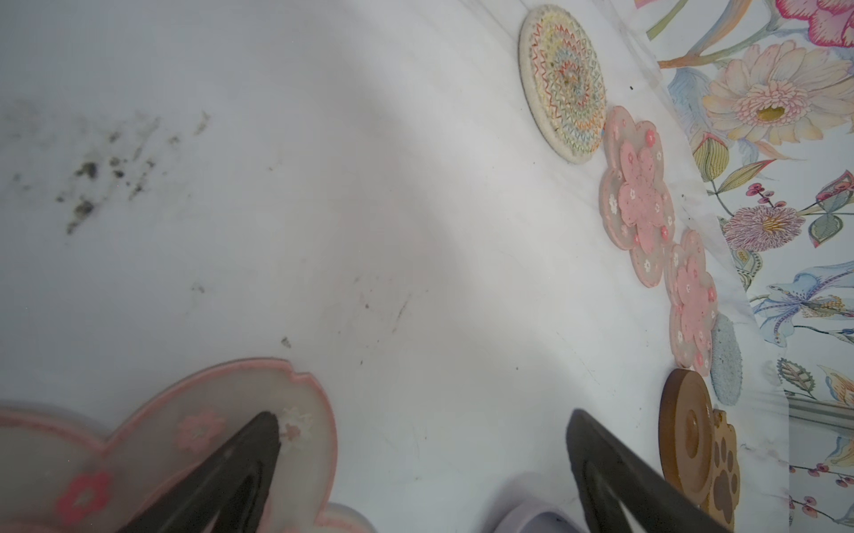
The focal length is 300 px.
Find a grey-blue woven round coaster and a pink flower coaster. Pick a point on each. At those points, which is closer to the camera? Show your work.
Grey-blue woven round coaster: pixel (725, 343), depth: about 37.6 cm
Pink flower coaster: pixel (636, 204), depth: about 27.3 cm
Comparison: 27.3 < 37.6
Closer to the camera: pink flower coaster
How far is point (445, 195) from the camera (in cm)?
15.0
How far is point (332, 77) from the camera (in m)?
0.123
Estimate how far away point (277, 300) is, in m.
0.104
